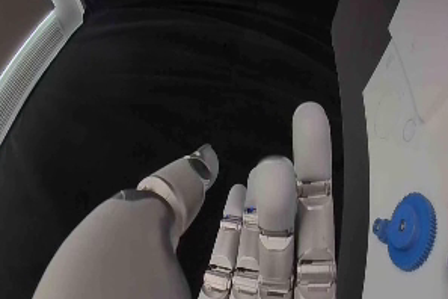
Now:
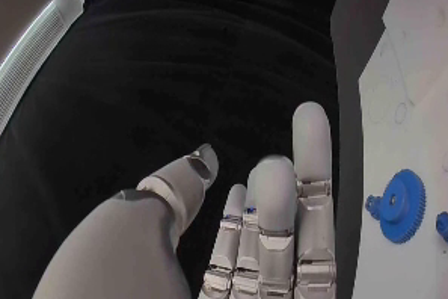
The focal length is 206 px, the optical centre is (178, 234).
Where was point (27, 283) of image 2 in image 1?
[26, 297]
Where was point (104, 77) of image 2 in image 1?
[104, 89]
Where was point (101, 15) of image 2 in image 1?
[101, 26]
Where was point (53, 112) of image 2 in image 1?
[52, 124]
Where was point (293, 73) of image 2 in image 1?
[294, 84]
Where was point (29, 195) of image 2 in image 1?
[28, 208]
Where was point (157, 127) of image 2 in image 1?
[157, 141]
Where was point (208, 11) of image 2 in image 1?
[209, 21]
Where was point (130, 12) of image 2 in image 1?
[130, 23]
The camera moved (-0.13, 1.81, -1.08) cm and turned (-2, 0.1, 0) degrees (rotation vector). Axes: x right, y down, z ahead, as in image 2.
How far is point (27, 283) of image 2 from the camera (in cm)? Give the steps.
In image 1: (26, 297)
Lens distortion: too large to triangulate
Estimated depth ~ 63.5 cm
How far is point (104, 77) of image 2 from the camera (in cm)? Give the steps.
In image 1: (104, 89)
Lens distortion: too large to triangulate
Estimated depth ~ 79.4 cm
